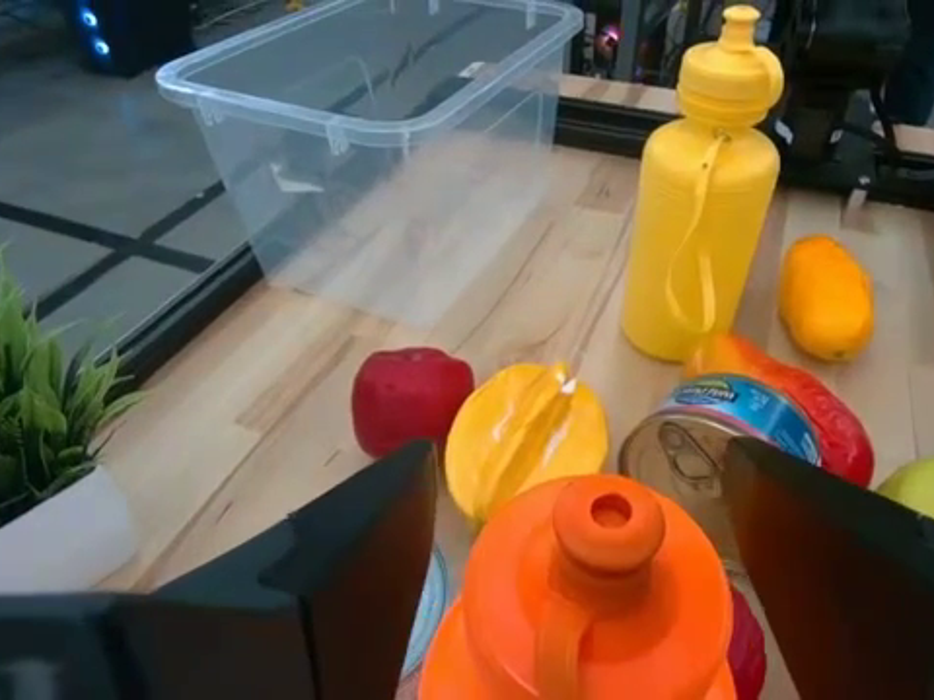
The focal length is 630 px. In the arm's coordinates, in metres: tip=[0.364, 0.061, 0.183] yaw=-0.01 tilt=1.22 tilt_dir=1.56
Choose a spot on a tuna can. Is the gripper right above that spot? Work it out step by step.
Tuna can: at (722, 407)
Going straight down, the gripper lands: below the image
Offset right in the image ≈ 0.070 m
Offset up in the image ≈ 0.122 m
Image right, in the arm's axes = (cos(yaw), sin(yaw)) = (cos(-0.01), sin(-0.01)) = (1.000, -0.010)
Image up, in the arm's axes = (-sin(yaw), cos(yaw)) = (0.010, 1.000)
Move = offset right × image right + offset up × image up = 0.070 × (1.000, -0.010) + 0.122 × (0.010, 1.000) = (0.071, 0.121) m
Goal = tip + move = (0.364, 0.061) + (0.071, 0.121) = (0.435, 0.182) m
Distance to move = √(0.071² + 0.121²) = 0.140 m
Lined up (within 0.02 m)? 0.140 ≥ 0.02, so no
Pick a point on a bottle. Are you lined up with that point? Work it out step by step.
Bottle: at (711, 158)
Going straight down, the gripper lands: below the image
Offset right in the image ≈ 0.076 m
Offset up in the image ≈ 0.232 m
Image right, in the arm's axes = (cos(yaw), sin(yaw)) = (cos(-0.01), sin(-0.01)) = (1.000, -0.010)
Image up, in the arm's axes = (-sin(yaw), cos(yaw)) = (0.010, 1.000)
Move = offset right × image right + offset up × image up = 0.076 × (1.000, -0.010) + 0.232 × (0.010, 1.000) = (0.078, 0.231) m
Goal = tip + move = (0.364, 0.061) + (0.078, 0.231) = (0.442, 0.292) m
Distance to move = √(0.078² + 0.231²) = 0.244 m
Lined up (within 0.02 m)? 0.244 ≥ 0.02, so no
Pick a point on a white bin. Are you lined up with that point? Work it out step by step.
White bin: at (351, 201)
Going straight down, the gripper lands: below the image
Offset right in the image ≈ -0.119 m
Offset up in the image ≈ 0.266 m
Image right, in the arm's axes = (cos(yaw), sin(yaw)) = (cos(-0.01), sin(-0.01)) = (1.000, -0.010)
Image up, in the arm's axes = (-sin(yaw), cos(yaw)) = (0.010, 1.000)
Move = offset right × image right + offset up × image up = -0.119 × (1.000, -0.010) + 0.266 × (0.010, 1.000) = (-0.116, 0.267) m
Goal = tip + move = (0.364, 0.061) + (-0.116, 0.267) = (0.248, 0.328) m
Distance to move = √((-0.116)² + 0.267²) = 0.291 m
Lined up (within 0.02 m)? 0.291 ≥ 0.02, so no
